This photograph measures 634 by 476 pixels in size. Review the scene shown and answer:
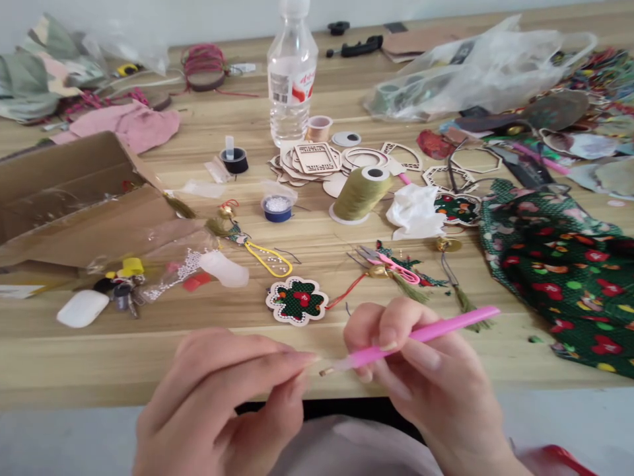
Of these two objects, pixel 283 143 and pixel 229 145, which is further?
pixel 283 143

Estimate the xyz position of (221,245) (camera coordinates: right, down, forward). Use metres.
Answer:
(-0.151, 0.016, 0.298)

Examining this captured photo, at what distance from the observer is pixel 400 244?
34.3 cm

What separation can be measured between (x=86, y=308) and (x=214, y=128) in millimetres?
502

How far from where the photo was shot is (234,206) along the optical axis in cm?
33.6

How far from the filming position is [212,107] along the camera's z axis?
45.5 cm

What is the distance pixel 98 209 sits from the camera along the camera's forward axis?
0.151 m

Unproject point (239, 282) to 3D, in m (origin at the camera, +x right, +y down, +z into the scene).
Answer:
(-0.100, 0.075, 0.248)

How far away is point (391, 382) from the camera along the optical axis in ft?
0.439

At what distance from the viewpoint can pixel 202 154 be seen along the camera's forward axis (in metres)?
0.379

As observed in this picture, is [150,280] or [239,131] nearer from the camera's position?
[150,280]

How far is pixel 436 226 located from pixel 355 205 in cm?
12.2

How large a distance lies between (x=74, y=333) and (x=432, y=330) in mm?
383

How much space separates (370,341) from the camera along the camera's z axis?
0.122 metres

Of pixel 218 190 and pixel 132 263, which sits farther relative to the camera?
pixel 218 190

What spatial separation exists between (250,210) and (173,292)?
206 mm

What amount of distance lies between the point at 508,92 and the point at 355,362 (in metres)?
0.609

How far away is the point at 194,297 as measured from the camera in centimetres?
26.2

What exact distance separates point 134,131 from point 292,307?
1.752 feet

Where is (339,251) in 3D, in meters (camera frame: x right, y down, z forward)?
(0.030, 0.027, 0.324)

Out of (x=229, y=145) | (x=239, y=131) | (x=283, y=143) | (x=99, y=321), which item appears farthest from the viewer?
(x=239, y=131)

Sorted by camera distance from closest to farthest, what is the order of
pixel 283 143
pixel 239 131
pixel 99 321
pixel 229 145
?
pixel 99 321 → pixel 229 145 → pixel 283 143 → pixel 239 131

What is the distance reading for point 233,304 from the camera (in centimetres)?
26.8
